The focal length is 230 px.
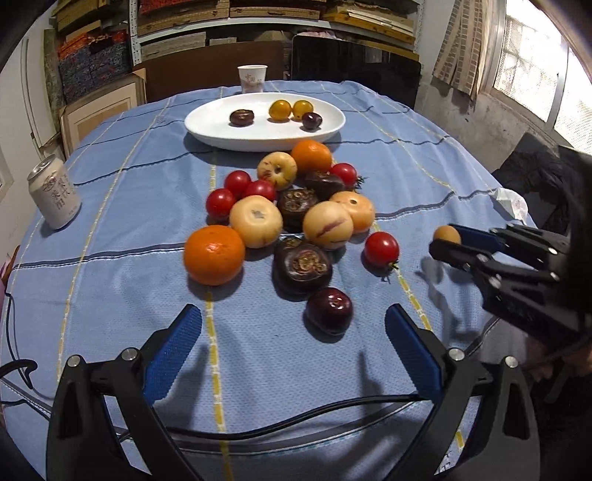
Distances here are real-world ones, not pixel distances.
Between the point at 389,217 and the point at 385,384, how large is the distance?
0.166 meters

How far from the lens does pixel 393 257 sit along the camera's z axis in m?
0.169

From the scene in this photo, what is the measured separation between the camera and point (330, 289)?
14.3cm

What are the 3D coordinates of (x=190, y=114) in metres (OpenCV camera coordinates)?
(-0.170, -0.216, 0.307)

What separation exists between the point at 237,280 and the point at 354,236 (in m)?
0.111

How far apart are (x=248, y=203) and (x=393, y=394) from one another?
0.582 ft

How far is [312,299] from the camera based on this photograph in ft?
0.468

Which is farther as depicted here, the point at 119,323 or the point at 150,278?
the point at 150,278

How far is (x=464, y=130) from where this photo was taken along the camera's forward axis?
1.089m

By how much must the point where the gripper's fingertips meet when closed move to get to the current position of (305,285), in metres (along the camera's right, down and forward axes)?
(0.009, -0.007, 0.023)

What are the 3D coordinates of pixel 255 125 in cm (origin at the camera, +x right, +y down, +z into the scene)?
(-6.0, -19.5, 33.7)

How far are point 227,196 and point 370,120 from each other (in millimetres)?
390

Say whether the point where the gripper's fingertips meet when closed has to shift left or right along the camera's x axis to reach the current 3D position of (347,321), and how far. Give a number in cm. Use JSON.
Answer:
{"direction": "right", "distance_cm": 3.6}

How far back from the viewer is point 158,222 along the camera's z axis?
0.666 ft

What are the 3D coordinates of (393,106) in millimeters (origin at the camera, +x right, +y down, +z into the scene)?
(284, -386, 510)

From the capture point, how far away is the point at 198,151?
0.288 m

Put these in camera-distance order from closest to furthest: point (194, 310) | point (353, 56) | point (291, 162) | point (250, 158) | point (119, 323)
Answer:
1. point (194, 310)
2. point (119, 323)
3. point (291, 162)
4. point (250, 158)
5. point (353, 56)

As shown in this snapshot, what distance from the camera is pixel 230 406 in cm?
11.0

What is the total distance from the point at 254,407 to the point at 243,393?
0.038 feet

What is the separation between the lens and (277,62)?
1.037 meters

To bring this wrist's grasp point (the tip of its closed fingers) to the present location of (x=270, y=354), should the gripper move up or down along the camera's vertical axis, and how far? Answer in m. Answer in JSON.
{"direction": "down", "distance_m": 0.037}

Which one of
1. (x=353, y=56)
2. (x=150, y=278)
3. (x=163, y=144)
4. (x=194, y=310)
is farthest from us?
(x=353, y=56)

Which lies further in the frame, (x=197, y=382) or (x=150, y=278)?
(x=150, y=278)

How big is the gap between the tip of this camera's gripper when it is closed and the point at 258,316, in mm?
36

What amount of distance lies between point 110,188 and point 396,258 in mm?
359

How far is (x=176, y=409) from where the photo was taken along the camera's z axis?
103mm

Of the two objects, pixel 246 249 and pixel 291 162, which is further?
pixel 291 162
